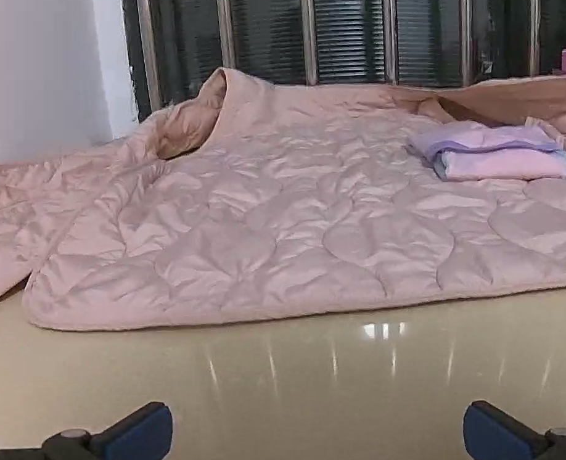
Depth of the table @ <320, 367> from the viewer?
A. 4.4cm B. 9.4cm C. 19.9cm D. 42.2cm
C
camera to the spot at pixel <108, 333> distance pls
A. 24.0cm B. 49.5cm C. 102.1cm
A
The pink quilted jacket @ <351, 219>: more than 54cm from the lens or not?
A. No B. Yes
A
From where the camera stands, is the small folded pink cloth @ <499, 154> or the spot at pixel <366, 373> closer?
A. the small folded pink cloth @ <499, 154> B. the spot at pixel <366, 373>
B
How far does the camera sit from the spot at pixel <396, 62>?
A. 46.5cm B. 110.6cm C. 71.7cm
C
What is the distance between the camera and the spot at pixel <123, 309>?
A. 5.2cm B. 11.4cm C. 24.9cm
C
